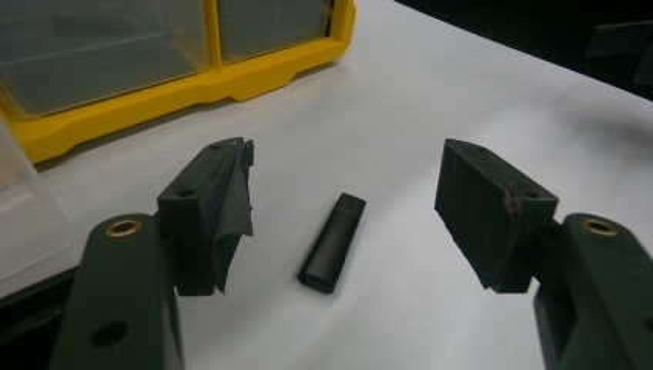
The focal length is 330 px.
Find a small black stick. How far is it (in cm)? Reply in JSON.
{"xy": [333, 241], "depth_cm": 16.7}
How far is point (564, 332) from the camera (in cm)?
6.7
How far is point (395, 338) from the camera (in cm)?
14.5
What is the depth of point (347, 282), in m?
0.161
